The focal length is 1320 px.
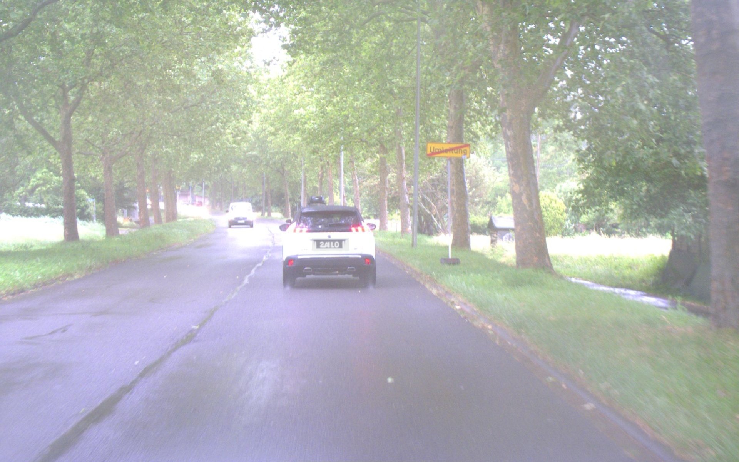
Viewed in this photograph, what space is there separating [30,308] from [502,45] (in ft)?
46.1

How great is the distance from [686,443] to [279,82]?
221 feet

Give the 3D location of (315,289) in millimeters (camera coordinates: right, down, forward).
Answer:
(-948, 1146, 24127)

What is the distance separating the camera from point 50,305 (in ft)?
67.9

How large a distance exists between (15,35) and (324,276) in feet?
50.6

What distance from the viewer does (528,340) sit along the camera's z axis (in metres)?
14.6

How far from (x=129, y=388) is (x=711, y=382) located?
15.7ft

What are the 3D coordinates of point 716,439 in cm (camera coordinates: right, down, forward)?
(209, 127, 790)

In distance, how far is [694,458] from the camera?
7.78 m

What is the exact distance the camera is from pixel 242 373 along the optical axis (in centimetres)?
1219

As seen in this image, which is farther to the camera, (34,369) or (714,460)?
(34,369)

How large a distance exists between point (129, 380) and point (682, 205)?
23496mm

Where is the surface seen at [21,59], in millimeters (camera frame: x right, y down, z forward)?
(-11112, -5343, 42407)

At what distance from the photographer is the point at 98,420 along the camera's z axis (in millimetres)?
9479

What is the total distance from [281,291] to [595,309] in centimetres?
832

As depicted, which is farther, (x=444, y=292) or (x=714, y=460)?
(x=444, y=292)

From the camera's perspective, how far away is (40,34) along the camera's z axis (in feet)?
140

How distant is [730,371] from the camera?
11.0 metres

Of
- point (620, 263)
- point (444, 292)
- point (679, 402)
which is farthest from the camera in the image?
point (620, 263)

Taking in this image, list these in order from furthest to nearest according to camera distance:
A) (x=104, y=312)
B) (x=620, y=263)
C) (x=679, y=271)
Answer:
(x=620, y=263) → (x=679, y=271) → (x=104, y=312)

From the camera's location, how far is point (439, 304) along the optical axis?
793 inches

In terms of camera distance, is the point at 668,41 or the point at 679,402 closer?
the point at 679,402

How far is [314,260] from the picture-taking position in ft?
77.7
